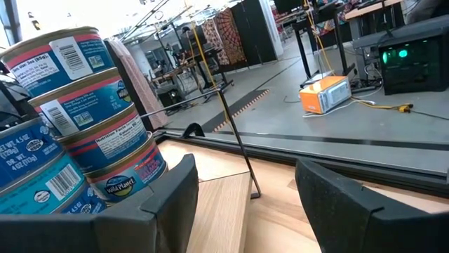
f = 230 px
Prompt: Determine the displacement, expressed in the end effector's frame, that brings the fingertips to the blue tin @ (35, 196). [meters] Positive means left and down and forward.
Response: [0.146, 0.045, 0.036]

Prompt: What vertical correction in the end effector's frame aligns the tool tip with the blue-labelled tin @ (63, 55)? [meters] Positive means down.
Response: -0.046

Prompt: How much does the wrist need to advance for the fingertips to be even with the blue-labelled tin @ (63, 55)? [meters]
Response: 0.102

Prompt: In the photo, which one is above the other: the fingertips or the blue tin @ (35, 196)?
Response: The fingertips.

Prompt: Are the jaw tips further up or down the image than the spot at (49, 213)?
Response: Up.

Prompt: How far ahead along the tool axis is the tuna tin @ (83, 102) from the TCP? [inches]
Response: 4.0

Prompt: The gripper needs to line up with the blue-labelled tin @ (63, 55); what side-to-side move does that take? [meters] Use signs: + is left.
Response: 0.148

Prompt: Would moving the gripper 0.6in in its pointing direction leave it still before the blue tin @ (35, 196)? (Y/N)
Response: Y.

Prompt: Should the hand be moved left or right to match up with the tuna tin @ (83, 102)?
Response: left

